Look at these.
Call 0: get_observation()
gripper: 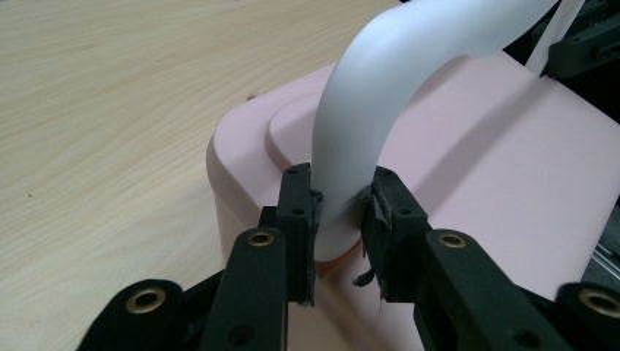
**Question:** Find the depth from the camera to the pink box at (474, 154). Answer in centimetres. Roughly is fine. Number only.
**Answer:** 17

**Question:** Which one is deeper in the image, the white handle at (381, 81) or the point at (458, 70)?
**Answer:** point at (458, 70)

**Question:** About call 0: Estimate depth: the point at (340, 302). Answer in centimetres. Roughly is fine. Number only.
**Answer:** 9

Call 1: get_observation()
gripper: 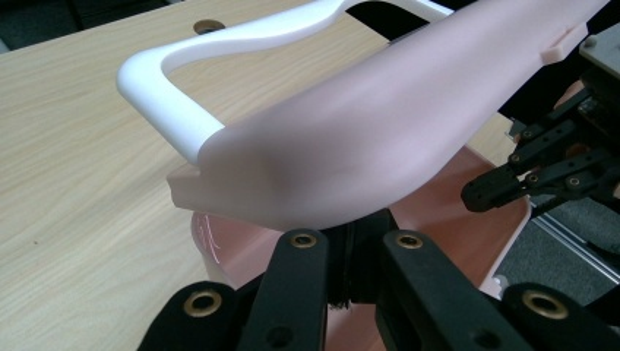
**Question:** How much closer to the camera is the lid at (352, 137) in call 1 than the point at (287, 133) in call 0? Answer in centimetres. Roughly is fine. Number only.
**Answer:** 7

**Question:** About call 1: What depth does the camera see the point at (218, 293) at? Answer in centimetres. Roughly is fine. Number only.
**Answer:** 6

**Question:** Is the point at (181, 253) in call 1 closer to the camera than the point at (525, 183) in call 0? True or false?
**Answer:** false

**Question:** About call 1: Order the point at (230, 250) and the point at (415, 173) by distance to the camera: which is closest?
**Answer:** point at (415, 173)

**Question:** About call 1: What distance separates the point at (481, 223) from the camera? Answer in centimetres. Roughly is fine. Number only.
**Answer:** 29

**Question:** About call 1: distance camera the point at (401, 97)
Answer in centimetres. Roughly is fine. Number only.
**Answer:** 8

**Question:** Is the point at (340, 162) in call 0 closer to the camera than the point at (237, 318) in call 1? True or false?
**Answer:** false

